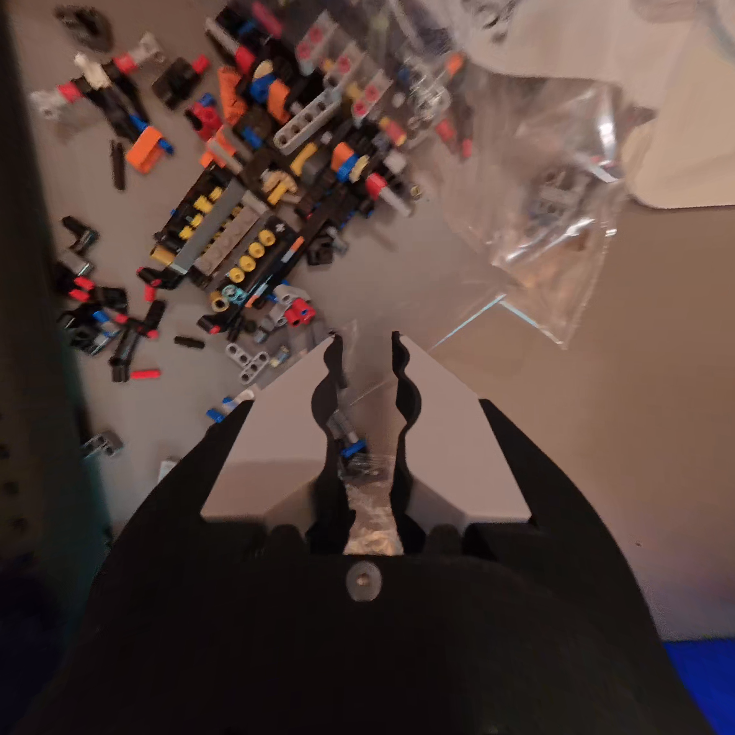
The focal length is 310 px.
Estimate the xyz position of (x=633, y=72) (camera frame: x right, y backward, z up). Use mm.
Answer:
(117, -136, 130)

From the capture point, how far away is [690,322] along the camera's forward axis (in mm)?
191

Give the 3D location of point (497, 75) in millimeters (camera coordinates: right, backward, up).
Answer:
(64, -153, 145)

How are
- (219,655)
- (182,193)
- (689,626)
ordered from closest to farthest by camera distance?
(219,655) → (182,193) → (689,626)

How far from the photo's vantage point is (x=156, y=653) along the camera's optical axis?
0.04 metres

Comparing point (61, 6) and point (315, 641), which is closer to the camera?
point (315, 641)

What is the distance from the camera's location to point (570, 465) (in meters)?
0.20

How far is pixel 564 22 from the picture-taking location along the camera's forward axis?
0.14 meters

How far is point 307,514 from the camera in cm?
7.0

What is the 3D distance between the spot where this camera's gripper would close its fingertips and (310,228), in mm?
72

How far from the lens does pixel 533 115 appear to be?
0.503ft

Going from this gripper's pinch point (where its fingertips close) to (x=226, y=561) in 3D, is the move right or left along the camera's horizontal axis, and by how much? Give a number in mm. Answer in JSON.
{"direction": "left", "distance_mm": 26}

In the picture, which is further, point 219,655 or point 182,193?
point 182,193

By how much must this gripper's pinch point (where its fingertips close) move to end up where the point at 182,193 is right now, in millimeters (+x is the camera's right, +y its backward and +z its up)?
(-106, -24, 84)

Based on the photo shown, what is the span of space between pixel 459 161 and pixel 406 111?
0.144 ft

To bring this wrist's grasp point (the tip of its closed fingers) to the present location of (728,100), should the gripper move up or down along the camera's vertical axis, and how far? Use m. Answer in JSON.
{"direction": "up", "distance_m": 0.135}

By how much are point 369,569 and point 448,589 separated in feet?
0.04

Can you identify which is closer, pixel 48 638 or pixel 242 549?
pixel 242 549

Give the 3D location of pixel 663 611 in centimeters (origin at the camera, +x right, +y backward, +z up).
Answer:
(20.6, -21.4, -17.0)

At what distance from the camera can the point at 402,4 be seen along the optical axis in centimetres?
13.4

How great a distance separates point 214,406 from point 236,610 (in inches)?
6.48

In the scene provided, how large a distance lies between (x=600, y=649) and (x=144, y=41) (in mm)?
271

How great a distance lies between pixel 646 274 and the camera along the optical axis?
7.35 inches

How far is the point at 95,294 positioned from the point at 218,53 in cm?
14.8

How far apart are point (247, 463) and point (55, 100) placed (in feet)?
0.72

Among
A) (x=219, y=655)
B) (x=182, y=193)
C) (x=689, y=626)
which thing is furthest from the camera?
(x=689, y=626)

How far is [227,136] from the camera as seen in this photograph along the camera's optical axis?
0.15 meters
